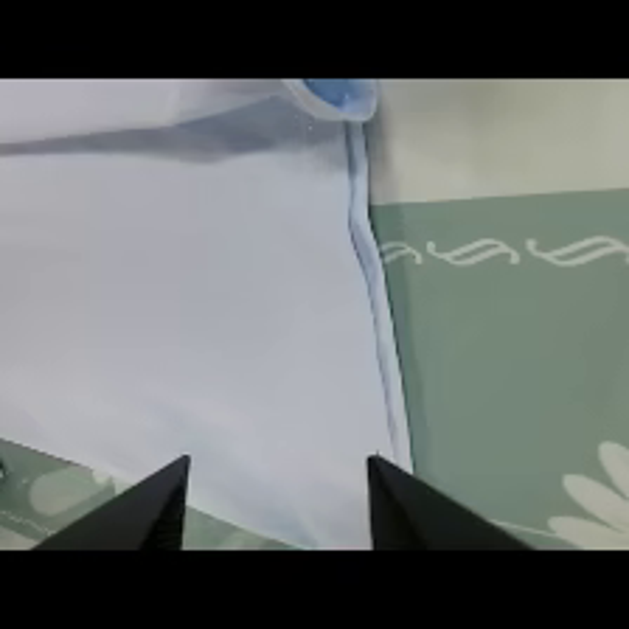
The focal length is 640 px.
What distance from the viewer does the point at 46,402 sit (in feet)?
1.464

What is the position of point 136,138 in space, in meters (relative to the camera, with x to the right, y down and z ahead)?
(-0.063, -0.097, 0.297)

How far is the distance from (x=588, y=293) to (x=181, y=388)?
0.214 metres

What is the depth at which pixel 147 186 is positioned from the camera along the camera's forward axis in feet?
1.002

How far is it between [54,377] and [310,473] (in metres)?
0.197

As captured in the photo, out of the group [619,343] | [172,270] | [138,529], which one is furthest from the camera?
[172,270]

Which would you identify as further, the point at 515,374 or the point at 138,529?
the point at 515,374

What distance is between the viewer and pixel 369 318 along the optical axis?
26.0 cm

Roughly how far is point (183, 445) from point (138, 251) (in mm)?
116

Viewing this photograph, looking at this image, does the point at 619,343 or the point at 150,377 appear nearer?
the point at 619,343

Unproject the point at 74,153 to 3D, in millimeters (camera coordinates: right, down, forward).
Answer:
(-100, -100, 326)

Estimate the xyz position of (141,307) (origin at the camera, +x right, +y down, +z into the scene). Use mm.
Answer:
(-70, -23, 344)

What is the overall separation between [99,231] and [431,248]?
0.186m

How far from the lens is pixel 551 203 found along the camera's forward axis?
20.1cm

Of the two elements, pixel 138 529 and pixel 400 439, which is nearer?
pixel 138 529

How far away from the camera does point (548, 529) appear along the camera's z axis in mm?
251

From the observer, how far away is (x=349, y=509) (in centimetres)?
31.4

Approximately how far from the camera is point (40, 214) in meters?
0.363

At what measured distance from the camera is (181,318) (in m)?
0.329

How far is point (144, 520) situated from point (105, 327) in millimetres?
240

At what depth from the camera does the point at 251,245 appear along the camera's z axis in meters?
0.282

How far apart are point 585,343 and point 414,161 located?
8.4 cm

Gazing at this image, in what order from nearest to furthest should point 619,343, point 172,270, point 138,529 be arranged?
point 138,529 → point 619,343 → point 172,270
